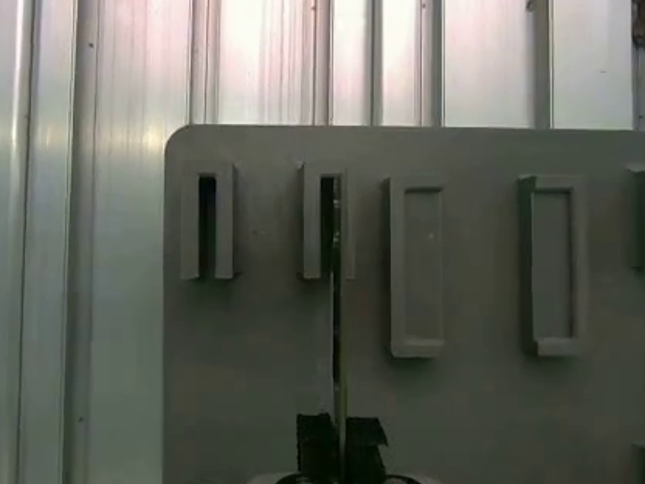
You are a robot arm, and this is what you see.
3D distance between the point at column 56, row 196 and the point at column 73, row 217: 0.009 m.
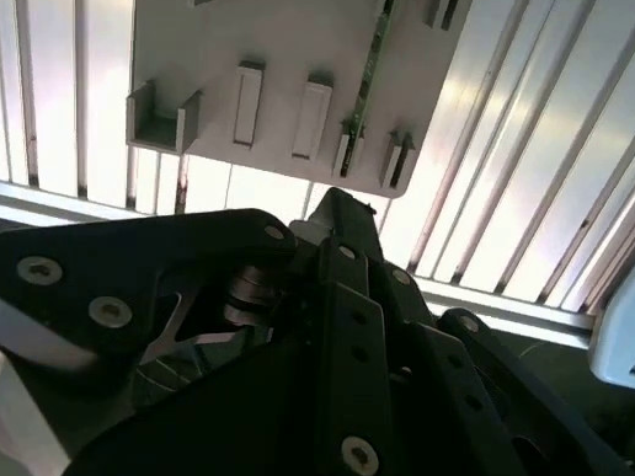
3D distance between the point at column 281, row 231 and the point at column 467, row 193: 0.289 m.
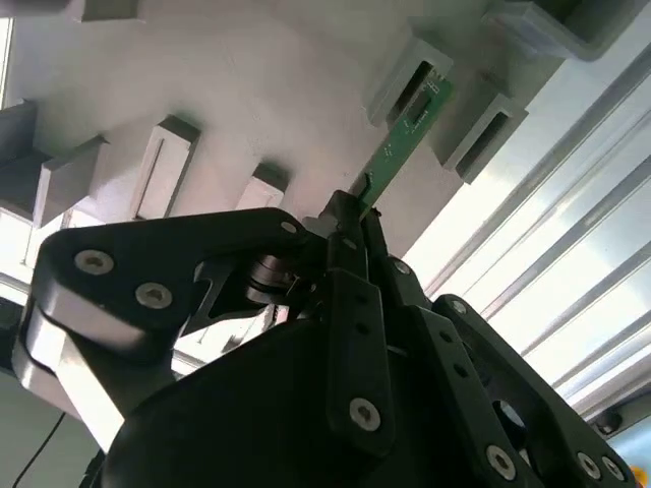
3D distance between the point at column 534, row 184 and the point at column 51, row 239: 0.200 m.
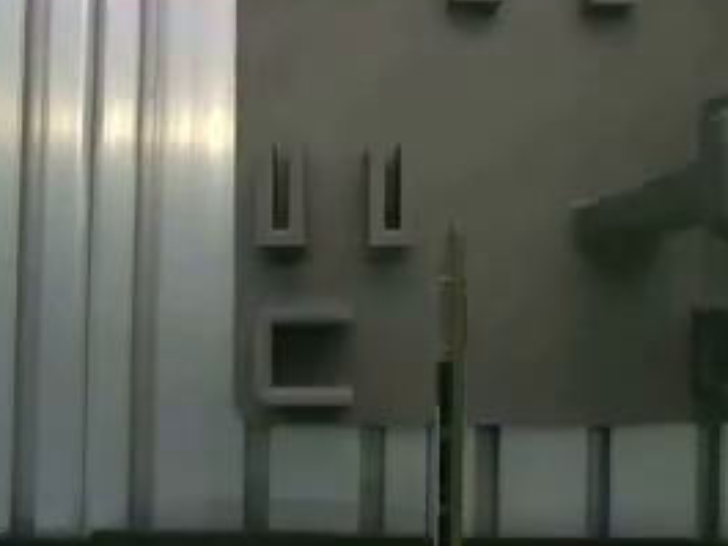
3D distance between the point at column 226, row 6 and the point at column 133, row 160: 0.063 m.
